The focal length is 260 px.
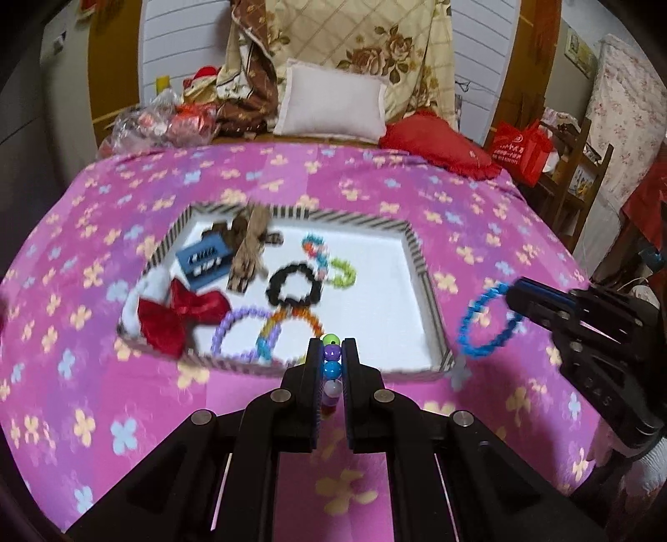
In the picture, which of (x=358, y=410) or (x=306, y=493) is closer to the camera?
(x=358, y=410)

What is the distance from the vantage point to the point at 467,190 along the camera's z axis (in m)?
0.586

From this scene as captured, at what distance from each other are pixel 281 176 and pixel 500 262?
44.4 cm

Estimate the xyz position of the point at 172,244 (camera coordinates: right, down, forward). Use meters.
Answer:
(-0.214, -0.047, 0.289)

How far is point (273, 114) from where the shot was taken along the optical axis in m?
0.752

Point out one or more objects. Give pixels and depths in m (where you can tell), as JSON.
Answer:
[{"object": "striped-rim white tray", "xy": [412, 244], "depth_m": 0.338}, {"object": "black scrunchie", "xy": [294, 286], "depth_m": 0.295}, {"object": "blue comb", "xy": [204, 259], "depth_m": 0.275}, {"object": "red cushion", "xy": [441, 144], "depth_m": 0.687}, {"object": "red bow", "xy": [183, 313], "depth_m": 0.212}, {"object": "multicolour bead bracelet", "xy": [332, 368]}]

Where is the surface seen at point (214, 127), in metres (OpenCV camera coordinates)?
(-0.414, -0.527, 0.702)

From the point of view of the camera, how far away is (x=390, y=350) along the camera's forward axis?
0.255 metres

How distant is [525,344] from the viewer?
27.6cm

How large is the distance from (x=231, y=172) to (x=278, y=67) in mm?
630

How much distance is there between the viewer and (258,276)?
0.978 ft

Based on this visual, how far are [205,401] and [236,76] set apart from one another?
3.386 feet

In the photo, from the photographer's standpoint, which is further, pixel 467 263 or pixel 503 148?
pixel 503 148

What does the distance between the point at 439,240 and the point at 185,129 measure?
82.2 centimetres

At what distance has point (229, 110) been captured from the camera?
0.687 metres

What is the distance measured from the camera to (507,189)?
658 millimetres

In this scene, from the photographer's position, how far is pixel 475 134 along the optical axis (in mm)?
1061

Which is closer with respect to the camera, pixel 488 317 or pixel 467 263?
pixel 488 317
